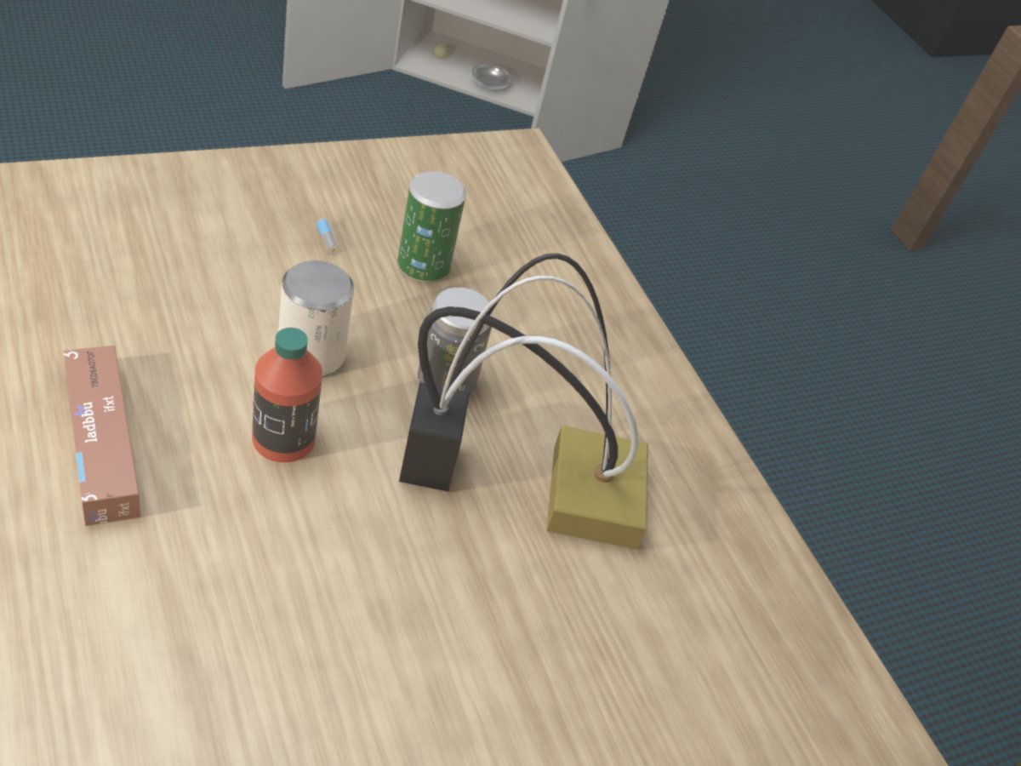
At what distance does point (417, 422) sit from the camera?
1072 millimetres

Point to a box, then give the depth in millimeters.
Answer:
(101, 436), 1046 millimeters

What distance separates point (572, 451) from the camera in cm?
114.8

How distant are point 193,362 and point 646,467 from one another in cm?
49.4

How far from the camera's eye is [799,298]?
254.9cm

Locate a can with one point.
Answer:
(430, 225)

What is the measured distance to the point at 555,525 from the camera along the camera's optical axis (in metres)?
1.110

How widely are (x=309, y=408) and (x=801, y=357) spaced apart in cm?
158.0

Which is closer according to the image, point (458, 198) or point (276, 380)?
point (276, 380)

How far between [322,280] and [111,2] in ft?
6.724

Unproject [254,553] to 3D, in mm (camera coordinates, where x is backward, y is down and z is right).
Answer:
(-1036, 160, -240)

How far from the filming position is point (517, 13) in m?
2.755

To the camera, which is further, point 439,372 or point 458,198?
point 458,198

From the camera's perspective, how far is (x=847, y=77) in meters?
3.320

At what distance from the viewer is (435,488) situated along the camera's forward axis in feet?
3.694

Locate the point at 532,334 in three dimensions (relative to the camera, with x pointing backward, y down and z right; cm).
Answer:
(-131.2, -5.7, 2.6)

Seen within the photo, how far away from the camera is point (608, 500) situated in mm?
1113

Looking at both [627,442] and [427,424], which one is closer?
[427,424]

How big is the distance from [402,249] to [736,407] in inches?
44.71
